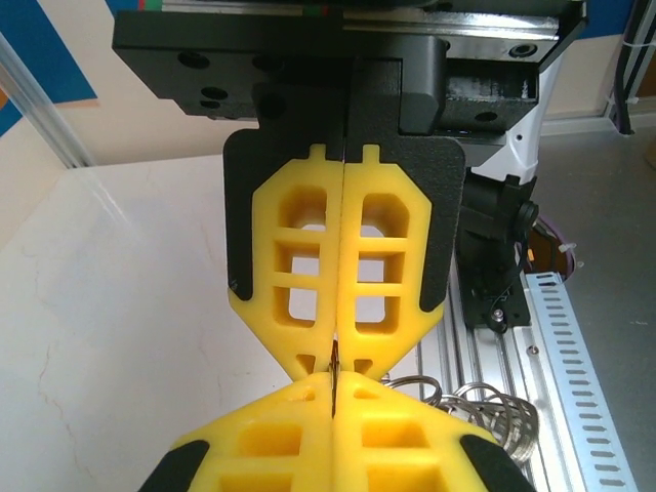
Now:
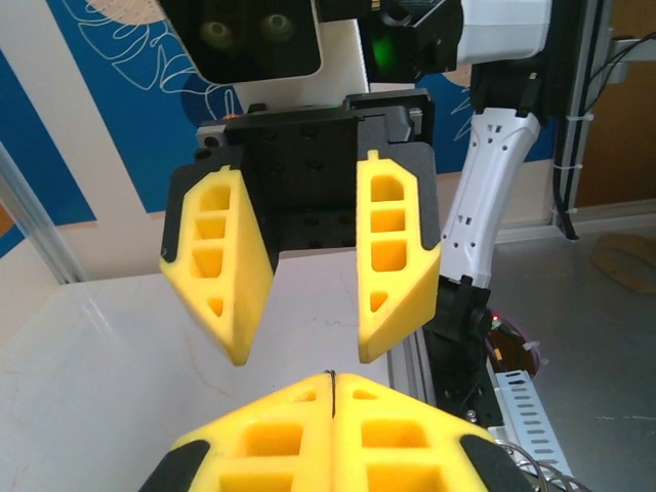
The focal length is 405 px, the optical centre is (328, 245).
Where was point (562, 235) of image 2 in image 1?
[614, 129]
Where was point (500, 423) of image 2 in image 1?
[527, 323]
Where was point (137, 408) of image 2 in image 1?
[157, 294]
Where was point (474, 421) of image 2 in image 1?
[500, 320]
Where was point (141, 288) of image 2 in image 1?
[152, 175]
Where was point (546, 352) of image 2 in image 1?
[582, 254]
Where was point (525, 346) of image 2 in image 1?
[560, 248]
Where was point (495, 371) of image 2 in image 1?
[526, 272]
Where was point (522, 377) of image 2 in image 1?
[553, 279]
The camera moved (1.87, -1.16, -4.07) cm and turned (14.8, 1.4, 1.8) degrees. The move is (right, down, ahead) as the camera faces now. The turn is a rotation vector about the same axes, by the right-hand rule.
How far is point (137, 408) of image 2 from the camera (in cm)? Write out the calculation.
Match in image 1: (157, 294)
Lens distortion: small
Corrected for the turn = (157, 294) rotated by (-14.8, -1.4, -1.8) degrees = (136, 414)
Disparity in y = 414 - 408 = 6 px, too small to triangulate
Estimated depth: about 56.7 cm
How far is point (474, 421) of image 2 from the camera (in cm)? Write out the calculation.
Match in image 1: (500, 320)
Lens distortion: small
Corrected for the turn = (500, 320) rotated by (-14.8, -1.4, -1.8) degrees = (507, 429)
Disparity in x = 507 - 474 = 33 px
Pixels from centre = 507 - 328 = 179 px
Depth = (focal length * move right - pixels from centre * move ahead) / disparity = (405 * 1.87 - 179 * (-4.07)) / 33 = (757.35 - (-728.53)) / 33 = 1485.88 / 33 = 45.0 cm
